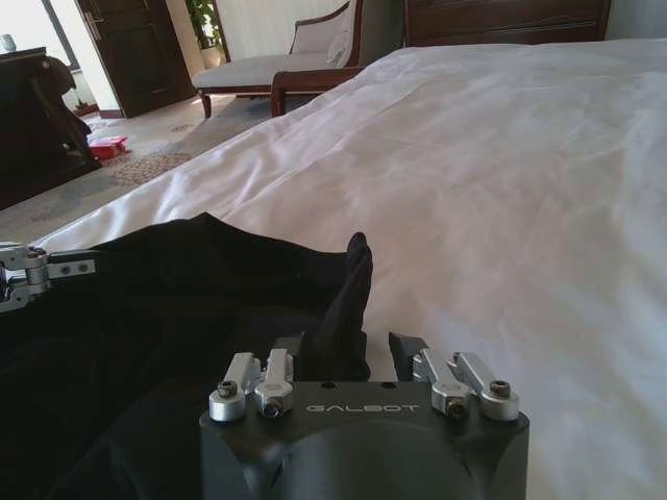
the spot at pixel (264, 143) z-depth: 77 centimetres
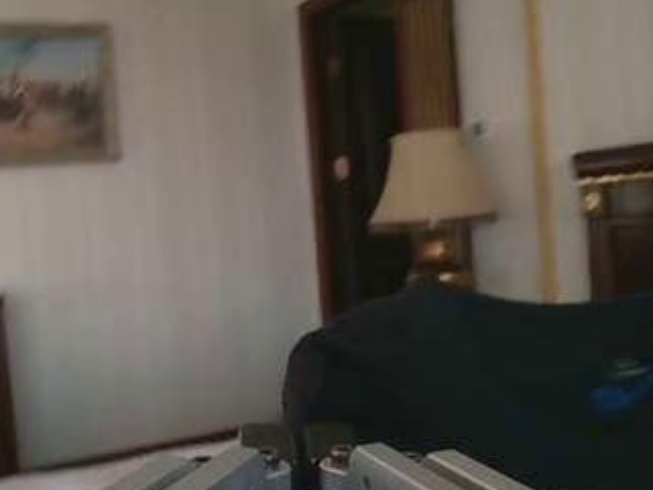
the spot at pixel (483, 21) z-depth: 281 centimetres
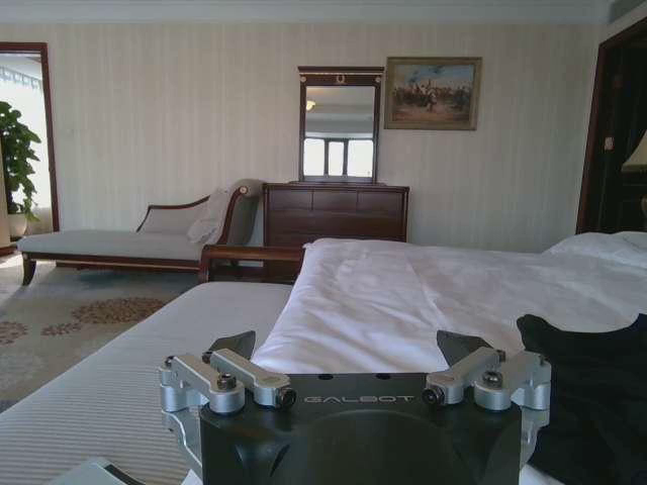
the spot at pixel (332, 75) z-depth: 340 centimetres
